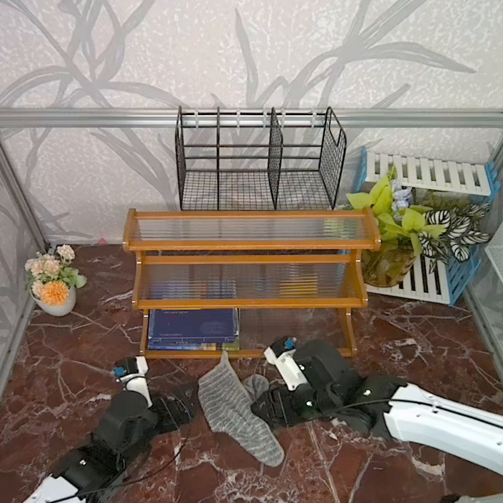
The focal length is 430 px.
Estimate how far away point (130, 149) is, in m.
1.046
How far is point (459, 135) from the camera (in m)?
1.025
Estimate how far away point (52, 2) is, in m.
0.806
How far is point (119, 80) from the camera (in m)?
0.921
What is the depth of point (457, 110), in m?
0.972
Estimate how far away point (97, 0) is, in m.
0.801
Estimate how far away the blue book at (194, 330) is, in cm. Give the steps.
Real span ≈ 21.6 cm
Edges: (147, 330), (240, 330)
Span in the image = 240 - 147 = 93 px
Depth = focal length * real span / span in the image = 430 * 21.6 / 93 = 99.9 cm
